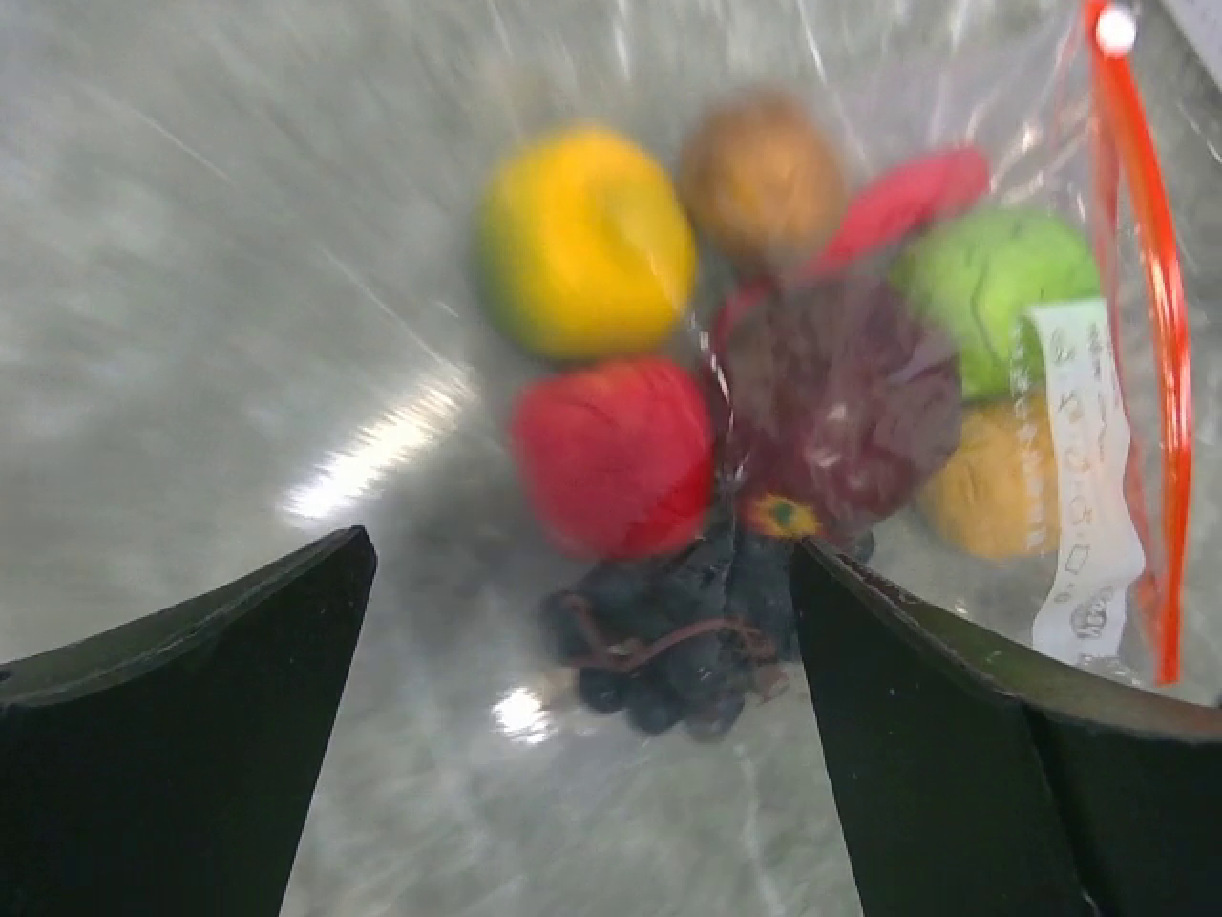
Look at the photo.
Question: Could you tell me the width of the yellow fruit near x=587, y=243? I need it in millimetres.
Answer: Around 68 mm.

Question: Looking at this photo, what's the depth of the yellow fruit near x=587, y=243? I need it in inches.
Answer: Around 8.6 in.

